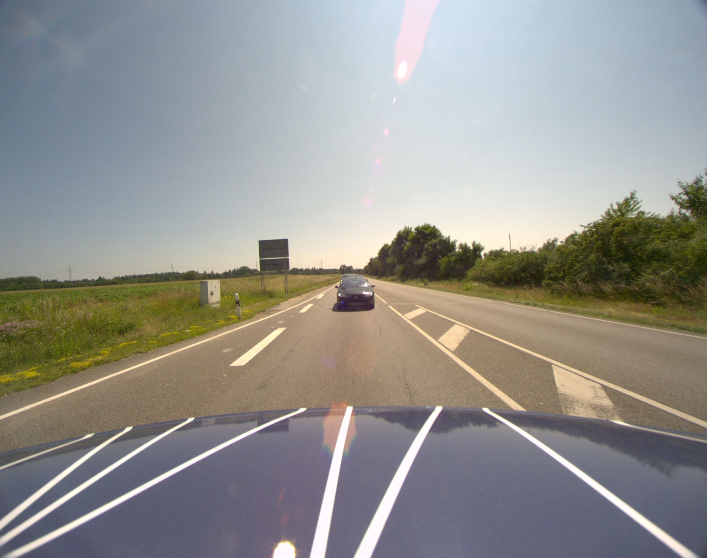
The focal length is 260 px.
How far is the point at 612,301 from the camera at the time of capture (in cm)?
1064

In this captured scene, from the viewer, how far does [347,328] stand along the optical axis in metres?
8.19

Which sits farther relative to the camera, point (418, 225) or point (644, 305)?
point (418, 225)

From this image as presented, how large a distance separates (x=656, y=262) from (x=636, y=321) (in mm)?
6042

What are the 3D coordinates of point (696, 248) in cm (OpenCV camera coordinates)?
(1335, -121, 1046)

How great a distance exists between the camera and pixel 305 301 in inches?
647

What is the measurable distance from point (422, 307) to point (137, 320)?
1114 cm

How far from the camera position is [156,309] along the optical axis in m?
11.6

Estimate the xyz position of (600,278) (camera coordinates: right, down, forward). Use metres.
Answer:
(12.44, -0.04, 13.50)

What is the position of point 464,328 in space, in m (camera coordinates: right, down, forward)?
(3.21, 1.43, 7.73)

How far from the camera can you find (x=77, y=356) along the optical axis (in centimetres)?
623

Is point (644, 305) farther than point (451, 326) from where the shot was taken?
Yes

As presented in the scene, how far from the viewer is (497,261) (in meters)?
22.7

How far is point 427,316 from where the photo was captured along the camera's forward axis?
9.69 m

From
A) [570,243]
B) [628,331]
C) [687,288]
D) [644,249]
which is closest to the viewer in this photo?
[628,331]

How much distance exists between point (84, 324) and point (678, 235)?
24436mm

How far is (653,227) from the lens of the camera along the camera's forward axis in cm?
1303

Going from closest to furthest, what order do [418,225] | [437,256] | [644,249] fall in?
[644,249] < [437,256] < [418,225]

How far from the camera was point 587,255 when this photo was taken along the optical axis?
45.0 ft

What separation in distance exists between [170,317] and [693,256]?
19.8 meters

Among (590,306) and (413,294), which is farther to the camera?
(413,294)

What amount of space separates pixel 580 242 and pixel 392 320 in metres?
13.3

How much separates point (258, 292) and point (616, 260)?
20.0m
